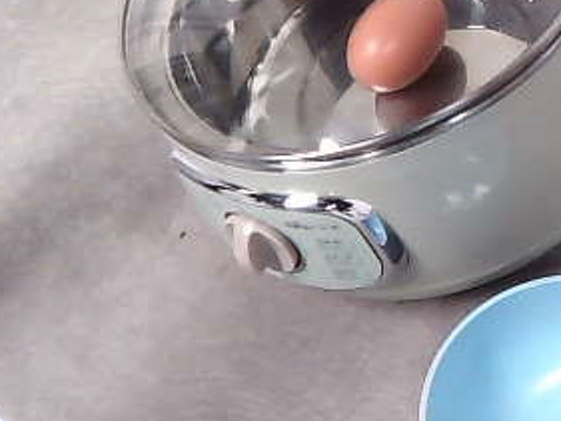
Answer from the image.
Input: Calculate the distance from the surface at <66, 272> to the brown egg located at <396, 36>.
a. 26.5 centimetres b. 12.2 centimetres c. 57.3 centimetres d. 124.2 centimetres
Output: a
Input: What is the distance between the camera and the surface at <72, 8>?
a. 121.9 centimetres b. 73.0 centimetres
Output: b
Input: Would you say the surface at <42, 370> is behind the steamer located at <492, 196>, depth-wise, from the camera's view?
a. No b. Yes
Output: b
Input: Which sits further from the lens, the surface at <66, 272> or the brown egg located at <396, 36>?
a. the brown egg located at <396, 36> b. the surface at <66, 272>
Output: b
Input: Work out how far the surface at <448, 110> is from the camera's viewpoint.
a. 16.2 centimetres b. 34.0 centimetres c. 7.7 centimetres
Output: b
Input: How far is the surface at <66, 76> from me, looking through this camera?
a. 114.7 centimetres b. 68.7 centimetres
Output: b
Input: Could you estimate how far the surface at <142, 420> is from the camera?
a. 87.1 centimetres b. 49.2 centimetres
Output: b
